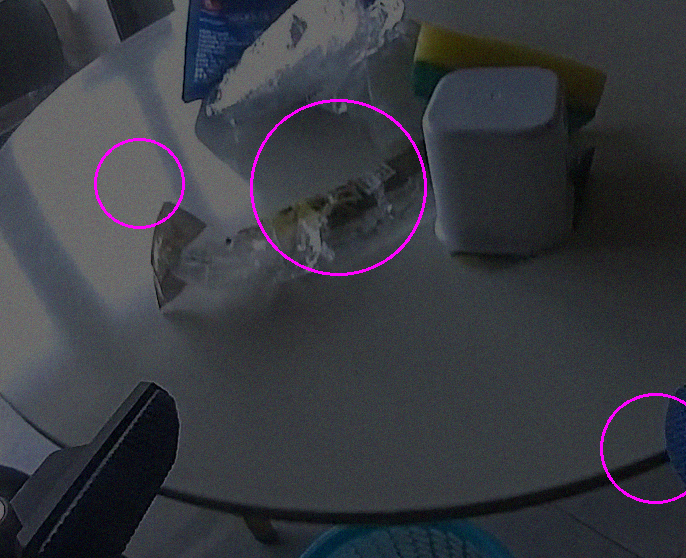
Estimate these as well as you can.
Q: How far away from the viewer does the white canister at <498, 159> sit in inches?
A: 8.6 inches
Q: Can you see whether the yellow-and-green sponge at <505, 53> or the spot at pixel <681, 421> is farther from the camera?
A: The yellow-and-green sponge at <505, 53>
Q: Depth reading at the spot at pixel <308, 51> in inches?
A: 12.7 inches
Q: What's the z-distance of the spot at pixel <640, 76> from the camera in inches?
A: 13.3 inches
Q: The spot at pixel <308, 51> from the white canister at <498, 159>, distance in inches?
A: 6.1 inches
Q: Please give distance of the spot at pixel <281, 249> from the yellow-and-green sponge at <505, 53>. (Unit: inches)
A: 5.4 inches
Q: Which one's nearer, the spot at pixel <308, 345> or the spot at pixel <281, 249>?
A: The spot at pixel <308, 345>
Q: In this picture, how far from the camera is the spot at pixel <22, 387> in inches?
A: 10.3 inches
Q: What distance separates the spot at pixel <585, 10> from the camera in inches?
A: 17.3 inches
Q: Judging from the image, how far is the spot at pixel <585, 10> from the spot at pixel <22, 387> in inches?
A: 18.8 inches
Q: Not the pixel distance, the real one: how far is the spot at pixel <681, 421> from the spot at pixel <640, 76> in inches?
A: 12.2 inches
